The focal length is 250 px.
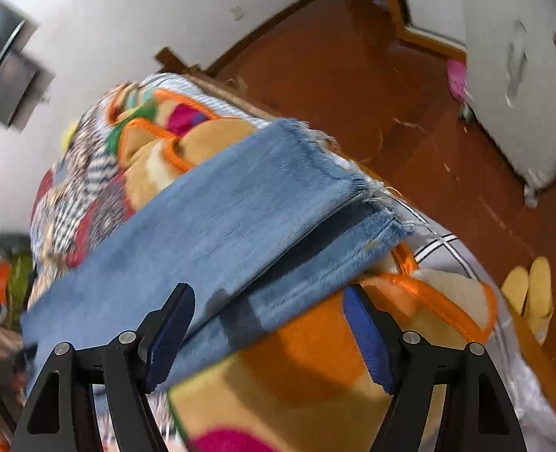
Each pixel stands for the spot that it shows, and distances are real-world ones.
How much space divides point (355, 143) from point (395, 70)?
44.5cm

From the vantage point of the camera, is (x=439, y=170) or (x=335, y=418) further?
(x=439, y=170)

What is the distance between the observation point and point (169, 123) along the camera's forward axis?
0.890 feet

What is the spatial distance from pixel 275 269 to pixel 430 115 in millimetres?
860

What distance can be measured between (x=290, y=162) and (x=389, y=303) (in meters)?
0.115

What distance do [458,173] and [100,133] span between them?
3.019 ft

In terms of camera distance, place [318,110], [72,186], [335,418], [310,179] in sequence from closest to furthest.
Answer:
[335,418], [310,179], [72,186], [318,110]

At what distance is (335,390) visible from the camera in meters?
0.101

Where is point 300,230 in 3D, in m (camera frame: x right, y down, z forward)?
(0.013, 0.003, 0.142)

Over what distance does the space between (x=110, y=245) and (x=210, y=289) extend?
14.7cm

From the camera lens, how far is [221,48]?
131.0cm

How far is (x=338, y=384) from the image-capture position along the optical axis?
10.2cm

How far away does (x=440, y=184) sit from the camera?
0.608m

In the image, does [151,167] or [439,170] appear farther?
[439,170]

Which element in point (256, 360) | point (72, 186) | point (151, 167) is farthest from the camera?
point (72, 186)

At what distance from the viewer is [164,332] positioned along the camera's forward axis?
73mm

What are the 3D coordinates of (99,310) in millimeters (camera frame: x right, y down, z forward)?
(-186, 89, 196)

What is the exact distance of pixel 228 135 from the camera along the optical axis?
24.0 centimetres

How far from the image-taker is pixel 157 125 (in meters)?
0.275

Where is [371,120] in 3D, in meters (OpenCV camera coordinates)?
(0.335, -0.374, 0.775)

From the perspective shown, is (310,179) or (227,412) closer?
(227,412)

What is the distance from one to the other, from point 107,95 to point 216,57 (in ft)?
3.931

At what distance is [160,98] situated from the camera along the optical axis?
270 mm
